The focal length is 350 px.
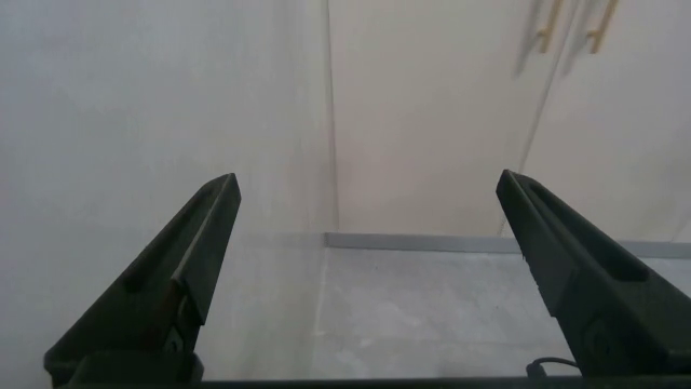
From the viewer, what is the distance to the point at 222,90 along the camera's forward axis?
0.845 ft

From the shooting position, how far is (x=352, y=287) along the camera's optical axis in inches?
34.02

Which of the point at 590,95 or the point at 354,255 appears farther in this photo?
the point at 354,255

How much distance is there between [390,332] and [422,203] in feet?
0.97

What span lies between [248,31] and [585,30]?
1.841 ft

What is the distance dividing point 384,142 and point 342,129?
3.49 inches

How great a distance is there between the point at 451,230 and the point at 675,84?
487 mm

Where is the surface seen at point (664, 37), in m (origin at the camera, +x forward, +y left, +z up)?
(0.568, -0.521, 0.263)

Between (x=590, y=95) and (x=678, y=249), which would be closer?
(x=590, y=95)

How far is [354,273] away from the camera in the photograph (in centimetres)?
89.4

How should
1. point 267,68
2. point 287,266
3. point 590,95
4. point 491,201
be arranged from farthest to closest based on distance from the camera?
point 491,201, point 590,95, point 287,266, point 267,68

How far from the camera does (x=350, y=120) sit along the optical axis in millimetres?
679

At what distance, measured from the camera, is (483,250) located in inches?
36.54

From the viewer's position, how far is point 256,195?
34.8 cm

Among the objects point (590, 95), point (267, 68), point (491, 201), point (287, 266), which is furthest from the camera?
point (491, 201)

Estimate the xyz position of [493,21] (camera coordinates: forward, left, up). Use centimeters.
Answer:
(56.3, -24.0, 28.7)

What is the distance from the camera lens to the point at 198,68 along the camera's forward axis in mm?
220

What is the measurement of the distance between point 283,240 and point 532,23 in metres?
0.52

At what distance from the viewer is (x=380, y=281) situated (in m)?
0.88

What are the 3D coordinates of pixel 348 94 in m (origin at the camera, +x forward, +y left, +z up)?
(0.646, -0.006, 0.191)

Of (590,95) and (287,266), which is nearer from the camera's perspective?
(287,266)

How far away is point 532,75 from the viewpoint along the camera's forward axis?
61.5cm

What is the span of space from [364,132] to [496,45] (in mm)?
272
